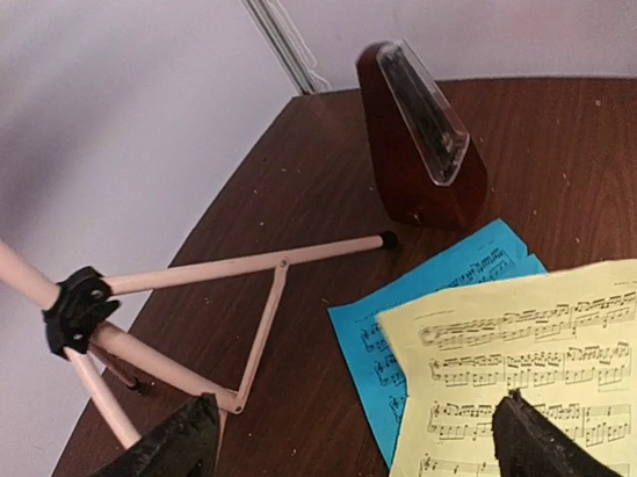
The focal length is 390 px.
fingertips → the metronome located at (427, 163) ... 30 cm.
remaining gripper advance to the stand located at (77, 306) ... 9 cm.
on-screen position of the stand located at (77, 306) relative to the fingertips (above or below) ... Above.
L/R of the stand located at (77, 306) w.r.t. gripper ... Left.
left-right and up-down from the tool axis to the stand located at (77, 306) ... Left 17 cm, down 4 cm.
